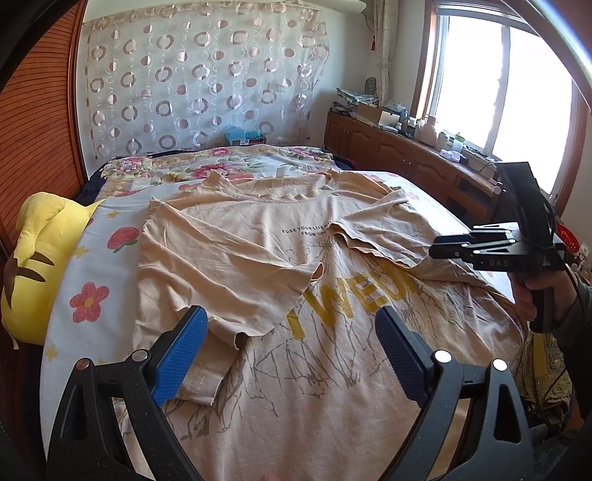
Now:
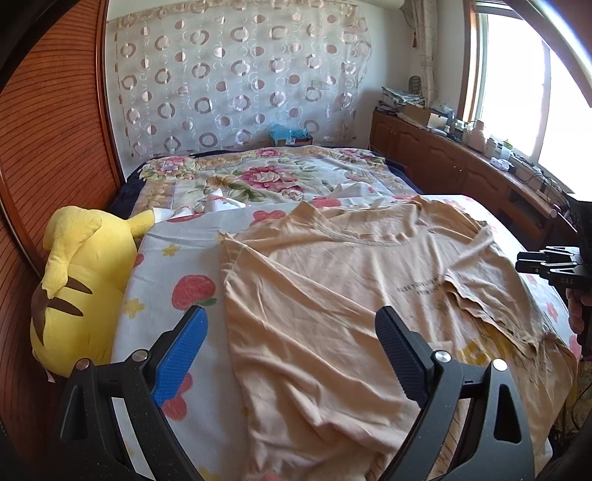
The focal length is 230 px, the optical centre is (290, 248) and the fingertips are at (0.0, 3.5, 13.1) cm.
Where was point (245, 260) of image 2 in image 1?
[161, 212]
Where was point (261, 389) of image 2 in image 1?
[149, 289]
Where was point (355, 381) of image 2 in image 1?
[221, 286]
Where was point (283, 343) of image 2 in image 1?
[171, 259]
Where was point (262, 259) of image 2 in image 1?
[173, 211]
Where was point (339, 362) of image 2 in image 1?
[213, 275]
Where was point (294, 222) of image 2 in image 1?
[203, 186]
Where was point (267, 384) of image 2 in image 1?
[154, 286]
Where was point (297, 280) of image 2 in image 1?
[195, 222]
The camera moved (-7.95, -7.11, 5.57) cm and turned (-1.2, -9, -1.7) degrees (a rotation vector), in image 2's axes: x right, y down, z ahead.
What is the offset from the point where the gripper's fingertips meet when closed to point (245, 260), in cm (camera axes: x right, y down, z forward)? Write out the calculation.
Match in image 1: (161, 212)
Lens distortion: too large to triangulate
Estimated depth: about 23.3 cm
Right of the camera = (x - centre x) * depth / focal length = (245 - 290) * 23.3 / 230 = -4.6 cm
Down from the camera = (y - centre y) * depth / focal length = (260 - 248) * 23.3 / 230 = 1.2 cm
From the fingertips = (right, down, depth) - fingertips = (-4.6, 1.2, 23.3) - (0.0, 3.5, 13.1) = (-4.6, -2.3, 10.2) cm
If I closed now, would that point be between the fingertips? no
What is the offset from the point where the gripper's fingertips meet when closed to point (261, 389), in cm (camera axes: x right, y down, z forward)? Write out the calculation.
Match in image 1: (149, 289)
Lens distortion: too large to triangulate
Estimated depth: about 14.2 cm
Right of the camera: about -2.1 cm
Down from the camera: about 10.1 cm
From the fingertips = (right, down, depth) - fingertips = (-2.1, 10.1, 14.2) - (0.0, 3.5, 13.1) = (-2.1, 6.6, 1.1) cm
If I closed now, would that point be between the fingertips? no
